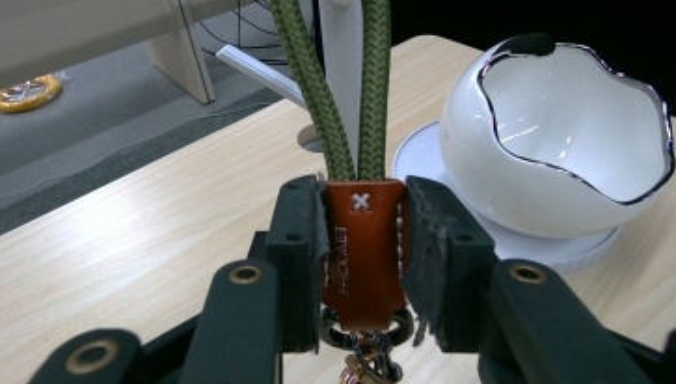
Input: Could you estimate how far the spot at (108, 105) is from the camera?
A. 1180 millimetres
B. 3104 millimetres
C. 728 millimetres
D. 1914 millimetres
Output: D
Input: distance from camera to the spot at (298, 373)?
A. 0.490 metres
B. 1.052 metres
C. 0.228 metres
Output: C
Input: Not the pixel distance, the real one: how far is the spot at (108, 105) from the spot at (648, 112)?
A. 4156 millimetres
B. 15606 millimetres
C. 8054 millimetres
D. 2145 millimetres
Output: D
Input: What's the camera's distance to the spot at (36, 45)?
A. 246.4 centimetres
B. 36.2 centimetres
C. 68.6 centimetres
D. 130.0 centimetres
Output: D
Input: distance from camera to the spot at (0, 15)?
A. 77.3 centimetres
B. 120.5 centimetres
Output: B
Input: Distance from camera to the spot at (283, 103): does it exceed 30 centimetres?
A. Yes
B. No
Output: A
